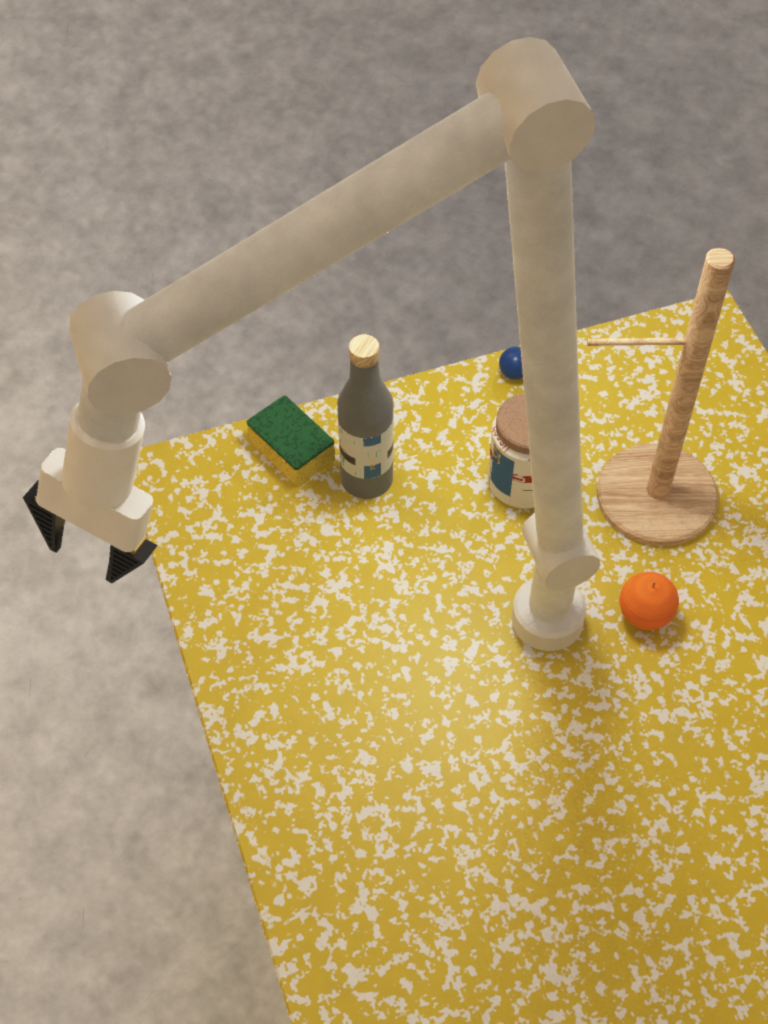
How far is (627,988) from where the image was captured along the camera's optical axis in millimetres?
1348

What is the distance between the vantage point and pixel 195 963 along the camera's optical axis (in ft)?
6.755

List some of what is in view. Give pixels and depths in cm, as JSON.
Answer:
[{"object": "sponge", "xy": [291, 440], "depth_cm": 165.2}]

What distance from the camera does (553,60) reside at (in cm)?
93.7

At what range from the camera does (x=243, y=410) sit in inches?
102.58

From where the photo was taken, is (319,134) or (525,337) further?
(319,134)

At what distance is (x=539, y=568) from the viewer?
142.6 cm

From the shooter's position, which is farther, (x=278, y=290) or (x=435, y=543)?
(x=435, y=543)

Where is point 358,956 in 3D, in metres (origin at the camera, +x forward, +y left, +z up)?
(1.365, 0.024, -0.416)

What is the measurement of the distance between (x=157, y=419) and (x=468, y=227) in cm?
73.7

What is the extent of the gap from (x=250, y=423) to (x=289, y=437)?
0.049 metres

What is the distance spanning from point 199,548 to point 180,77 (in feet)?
5.858

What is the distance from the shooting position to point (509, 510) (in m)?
1.643

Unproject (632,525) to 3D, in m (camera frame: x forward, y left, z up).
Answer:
(1.615, -0.275, -0.015)

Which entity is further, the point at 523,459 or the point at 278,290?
the point at 523,459

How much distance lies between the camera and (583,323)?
271.7cm

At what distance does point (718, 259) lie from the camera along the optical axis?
1329 millimetres

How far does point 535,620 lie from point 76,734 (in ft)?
3.261
